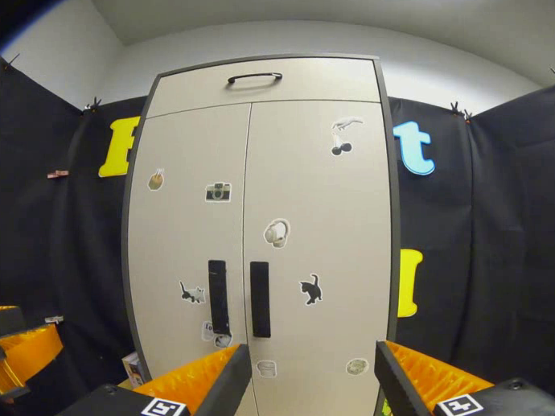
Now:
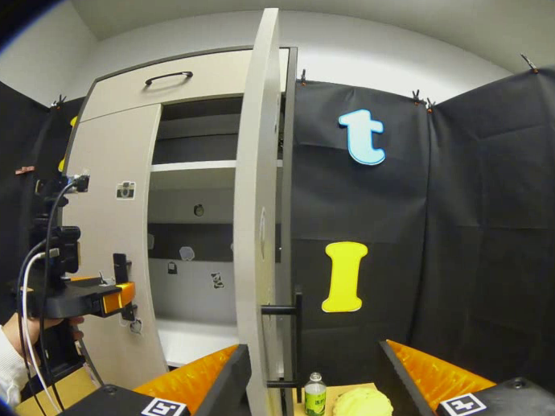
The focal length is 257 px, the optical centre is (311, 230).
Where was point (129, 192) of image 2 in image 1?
[224, 194]
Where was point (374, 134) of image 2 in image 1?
[423, 145]
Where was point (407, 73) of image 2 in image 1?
[443, 85]
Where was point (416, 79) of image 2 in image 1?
[452, 90]
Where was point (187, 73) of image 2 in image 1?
[276, 75]
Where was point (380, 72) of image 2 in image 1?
[420, 85]
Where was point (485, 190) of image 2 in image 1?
[526, 196]
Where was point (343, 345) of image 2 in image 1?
hidden
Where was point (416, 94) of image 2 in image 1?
[454, 106]
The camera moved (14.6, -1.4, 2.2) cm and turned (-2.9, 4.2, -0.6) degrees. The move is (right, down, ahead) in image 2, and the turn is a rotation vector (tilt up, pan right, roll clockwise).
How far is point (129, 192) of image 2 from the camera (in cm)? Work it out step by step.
Match in image 1: (224, 194)
Lens distortion: too large to triangulate
Depth ~ 36.6 cm
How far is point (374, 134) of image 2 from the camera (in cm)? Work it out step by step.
Match in image 1: (423, 145)
Lens distortion: too large to triangulate
Depth ~ 90.3 cm
